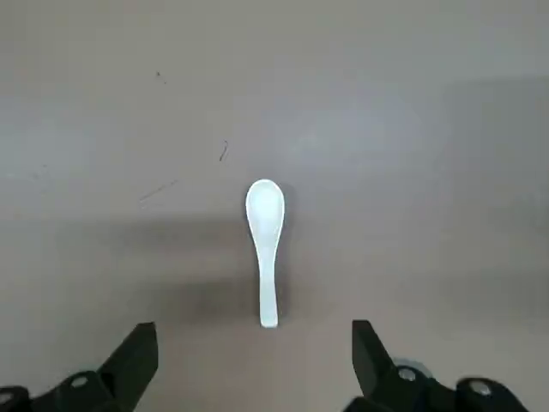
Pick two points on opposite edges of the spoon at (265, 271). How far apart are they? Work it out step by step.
Actual span ≈ 14.7 cm
Opposite edges: (265, 179), (265, 327)
Span in pixels = 327 - 179 = 148 px
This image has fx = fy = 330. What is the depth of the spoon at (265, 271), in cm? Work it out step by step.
Depth = focal length * actual span / span in pixels = 330 * 14.7 / 148 = 32.8 cm
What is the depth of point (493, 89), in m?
0.315
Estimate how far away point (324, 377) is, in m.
0.338
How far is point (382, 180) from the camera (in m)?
0.323
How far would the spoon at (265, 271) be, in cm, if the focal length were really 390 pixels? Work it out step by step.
Depth = focal length * actual span / span in pixels = 390 * 14.7 / 148 = 38.7 cm
